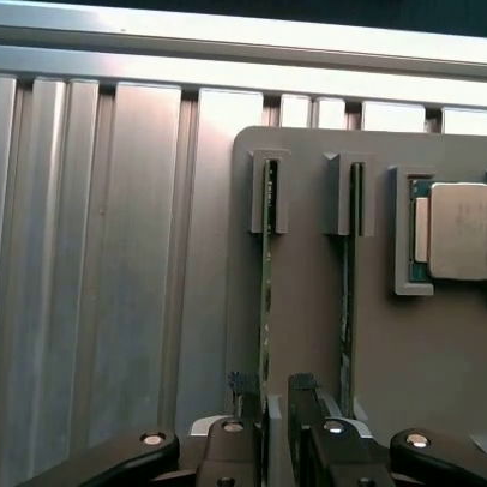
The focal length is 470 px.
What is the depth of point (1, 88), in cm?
22.5
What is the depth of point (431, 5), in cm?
112.6
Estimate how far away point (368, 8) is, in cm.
111.5
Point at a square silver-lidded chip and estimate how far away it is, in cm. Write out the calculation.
Position in the image: (470, 214)
Edges: (471, 184), (471, 280)
Size in the image = 280 − 184 = 96 px
Physical size ≈ 4.2 cm
Depth = focal length × physical size ÷ size in the image = 470 × 4.2 ÷ 96 = 20.6 cm
